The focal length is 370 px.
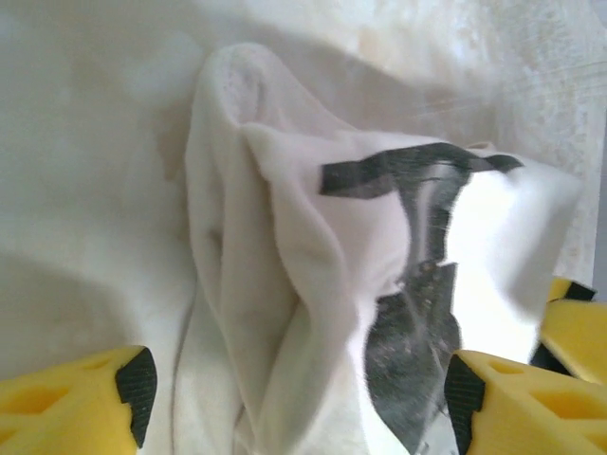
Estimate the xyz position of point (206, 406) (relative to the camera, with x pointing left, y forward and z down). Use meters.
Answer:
(0.029, 0.117, 0.056)

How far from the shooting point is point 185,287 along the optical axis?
0.361 feet

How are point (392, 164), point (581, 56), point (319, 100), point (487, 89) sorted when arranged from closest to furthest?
point (392, 164)
point (319, 100)
point (487, 89)
point (581, 56)

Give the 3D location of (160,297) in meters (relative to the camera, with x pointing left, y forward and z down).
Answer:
(0.039, 0.105, 0.019)

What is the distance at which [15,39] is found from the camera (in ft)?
0.264

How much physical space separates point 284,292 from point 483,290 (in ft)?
0.318

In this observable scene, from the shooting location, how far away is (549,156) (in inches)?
13.36

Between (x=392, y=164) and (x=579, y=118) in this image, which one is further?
(x=579, y=118)

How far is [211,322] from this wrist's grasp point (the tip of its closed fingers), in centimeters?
3.6

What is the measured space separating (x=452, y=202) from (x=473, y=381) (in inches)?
2.53

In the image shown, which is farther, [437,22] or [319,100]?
[437,22]

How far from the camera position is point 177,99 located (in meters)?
0.105

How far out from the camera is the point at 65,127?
0.287 feet

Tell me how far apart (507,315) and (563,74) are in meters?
0.310

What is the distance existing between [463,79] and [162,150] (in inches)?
7.44

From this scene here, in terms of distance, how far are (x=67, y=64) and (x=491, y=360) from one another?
120mm

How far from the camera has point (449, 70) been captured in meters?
0.206

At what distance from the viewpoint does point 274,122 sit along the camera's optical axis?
12.3 centimetres

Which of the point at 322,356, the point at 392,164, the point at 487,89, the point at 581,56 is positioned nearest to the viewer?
the point at 322,356

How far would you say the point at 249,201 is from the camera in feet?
0.312

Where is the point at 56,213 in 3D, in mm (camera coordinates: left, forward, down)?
(57, 87, -4)

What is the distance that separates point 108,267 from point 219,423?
0.208ft

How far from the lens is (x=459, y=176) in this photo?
0.126 m

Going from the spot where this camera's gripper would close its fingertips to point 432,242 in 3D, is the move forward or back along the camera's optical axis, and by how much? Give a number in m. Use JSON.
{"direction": "forward", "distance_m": 0.033}

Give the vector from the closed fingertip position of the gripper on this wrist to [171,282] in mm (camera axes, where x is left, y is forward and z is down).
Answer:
(37, 14, -19)

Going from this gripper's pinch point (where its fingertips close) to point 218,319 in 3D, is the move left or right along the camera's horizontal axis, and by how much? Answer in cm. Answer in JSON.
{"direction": "left", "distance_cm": 2.4}

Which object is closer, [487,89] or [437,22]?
[437,22]
